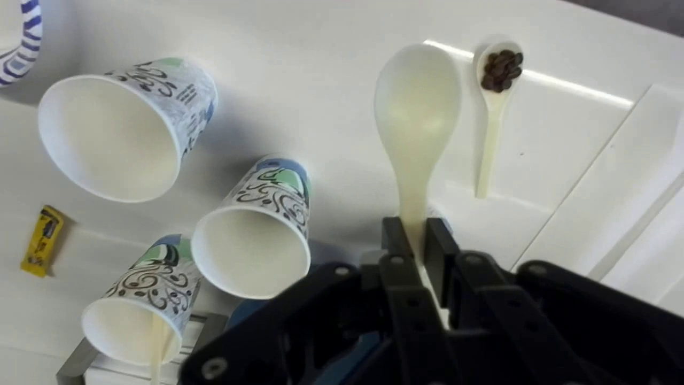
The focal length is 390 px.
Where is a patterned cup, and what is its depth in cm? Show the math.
Location: (155, 289)
Edge pixels: (123, 274), (182, 335)
Apparent span = sqrt((182 - 123)**2 + (335 - 274)**2) = 85 px
Physical span ~ 7.7 cm
Depth = focal length * physical span / apparent span = 390 * 7.7 / 85 = 35.3 cm
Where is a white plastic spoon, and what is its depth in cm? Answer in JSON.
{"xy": [495, 99], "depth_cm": 32.6}
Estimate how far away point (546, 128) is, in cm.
34.1
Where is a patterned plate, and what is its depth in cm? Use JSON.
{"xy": [17, 59], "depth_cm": 30.6}
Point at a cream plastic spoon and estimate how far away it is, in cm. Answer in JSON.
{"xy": [419, 87], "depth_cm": 17.1}
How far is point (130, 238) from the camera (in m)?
0.436
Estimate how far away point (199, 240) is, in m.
0.294
